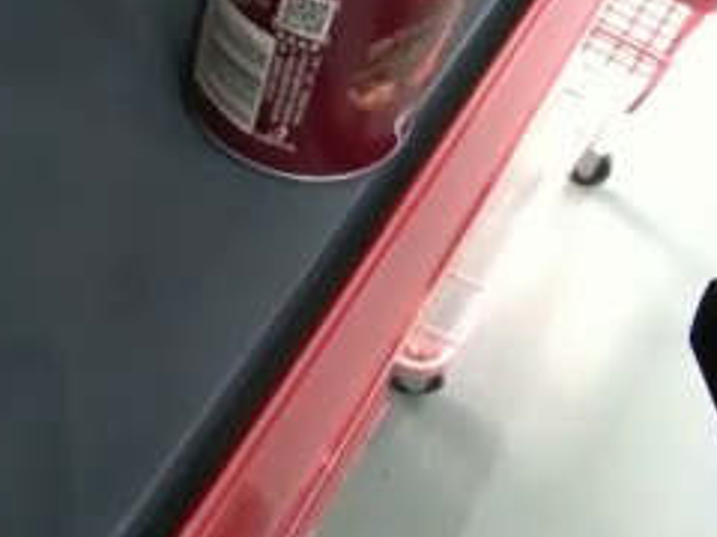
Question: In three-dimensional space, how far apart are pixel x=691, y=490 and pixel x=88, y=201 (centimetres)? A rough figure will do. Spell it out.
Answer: one hundred thirty-two centimetres

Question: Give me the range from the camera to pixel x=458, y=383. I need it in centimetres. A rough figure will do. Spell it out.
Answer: one hundred forty centimetres

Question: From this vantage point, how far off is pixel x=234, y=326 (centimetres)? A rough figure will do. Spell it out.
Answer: twenty-four centimetres

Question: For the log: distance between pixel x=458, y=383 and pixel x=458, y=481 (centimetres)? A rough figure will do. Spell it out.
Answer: fifteen centimetres

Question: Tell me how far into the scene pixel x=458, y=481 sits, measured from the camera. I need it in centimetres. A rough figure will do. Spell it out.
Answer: one hundred thirty-one centimetres

